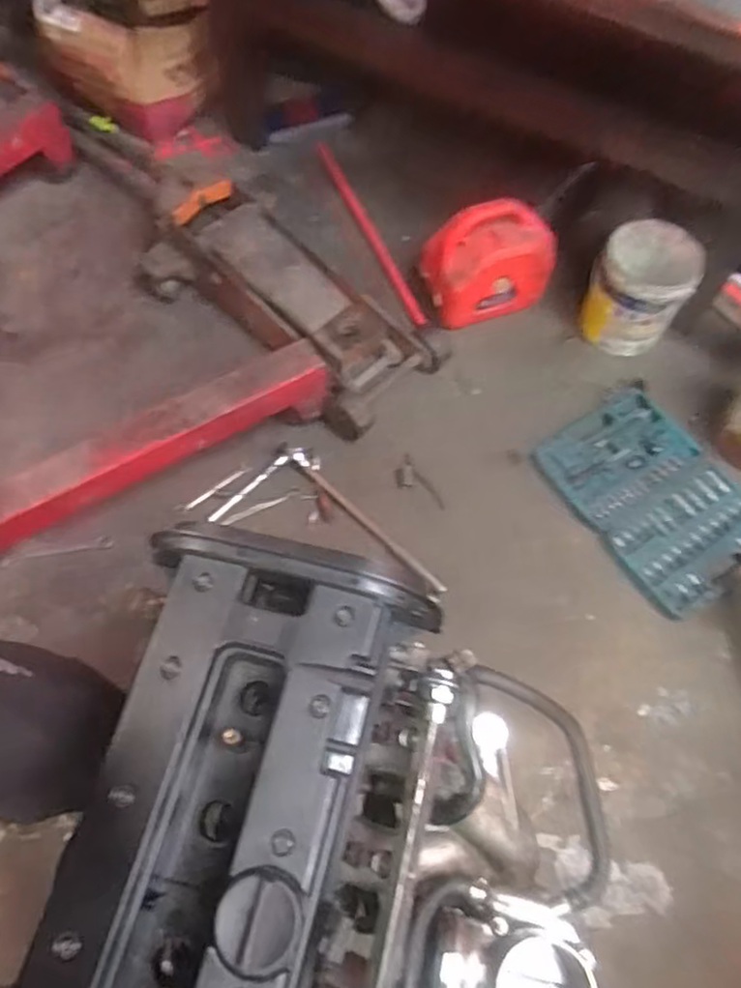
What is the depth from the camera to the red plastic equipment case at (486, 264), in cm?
137.7
